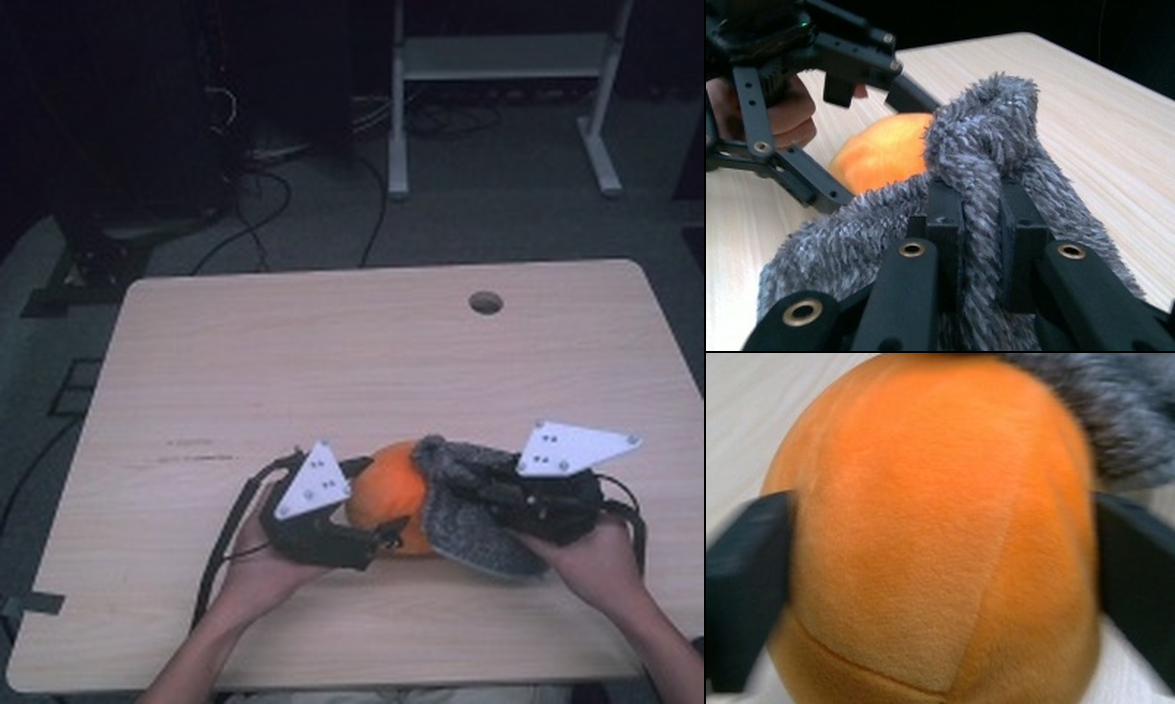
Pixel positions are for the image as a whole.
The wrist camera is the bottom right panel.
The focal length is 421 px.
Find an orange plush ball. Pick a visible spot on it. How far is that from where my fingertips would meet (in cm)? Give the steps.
Where the fingertips would meet: at (936, 517), depth: about 11.4 cm
Orange plush ball: at (931, 539), depth: about 7.3 cm
Ahead = object depth - fingertip depth = 7.3 - 11.4 = -4.1 cm
Right of the fingertips: about -0.4 cm
Down from the fingertips: about 0.1 cm
Total distance = sqrt(ahead^2 + right^2 + down^2) = sqrt((-4.1)^2 + (-0.4)^2 + 0.1^2) = 4.1 cm
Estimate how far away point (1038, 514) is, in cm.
7.4
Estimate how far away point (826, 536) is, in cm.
7.8
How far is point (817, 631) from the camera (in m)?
0.077
